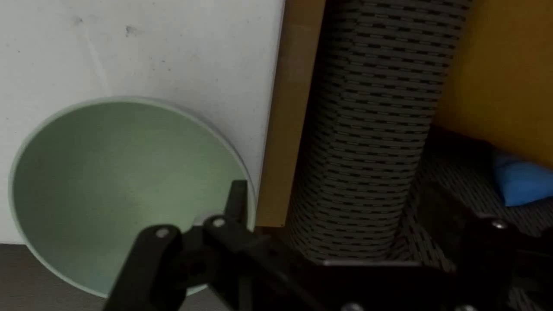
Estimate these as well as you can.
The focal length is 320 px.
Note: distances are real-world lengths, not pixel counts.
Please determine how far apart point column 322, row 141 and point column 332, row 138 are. 0.017 m
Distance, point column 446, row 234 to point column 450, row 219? 0.008 m
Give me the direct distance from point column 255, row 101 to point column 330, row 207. 0.169 m
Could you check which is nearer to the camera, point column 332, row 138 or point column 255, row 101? point column 255, row 101
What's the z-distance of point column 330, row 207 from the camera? 0.360 m
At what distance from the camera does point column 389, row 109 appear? 0.322 m
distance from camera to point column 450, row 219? 0.133 m
